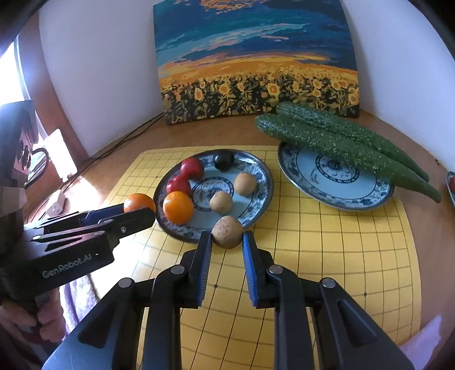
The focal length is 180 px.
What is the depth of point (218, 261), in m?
0.157
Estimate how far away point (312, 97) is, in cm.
31.6
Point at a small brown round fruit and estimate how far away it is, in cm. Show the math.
Pixel: (228, 230)
Endpoints: (217, 245), (238, 221)
Span in pixels = √((238 − 217)² + (245 − 221)²) = 32 px
Real span ≈ 2.2 cm
Depth = focal length × real span ÷ span in pixels = 180 × 2.2 ÷ 32 = 12.4 cm
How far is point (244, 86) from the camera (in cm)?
33.8
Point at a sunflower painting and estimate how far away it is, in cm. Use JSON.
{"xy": [228, 57], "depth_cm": 30.7}
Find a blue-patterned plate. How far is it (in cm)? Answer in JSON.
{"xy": [338, 185], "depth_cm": 18.4}
